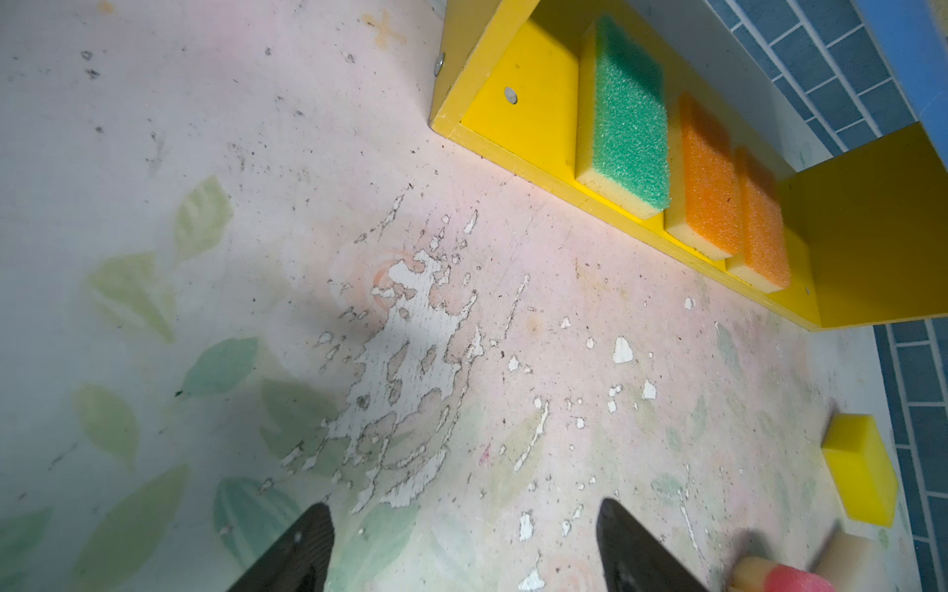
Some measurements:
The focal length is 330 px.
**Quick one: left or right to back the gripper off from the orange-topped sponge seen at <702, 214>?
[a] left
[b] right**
a

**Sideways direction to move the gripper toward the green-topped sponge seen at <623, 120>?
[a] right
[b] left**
a

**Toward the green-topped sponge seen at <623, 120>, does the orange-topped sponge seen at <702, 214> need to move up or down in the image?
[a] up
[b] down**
a

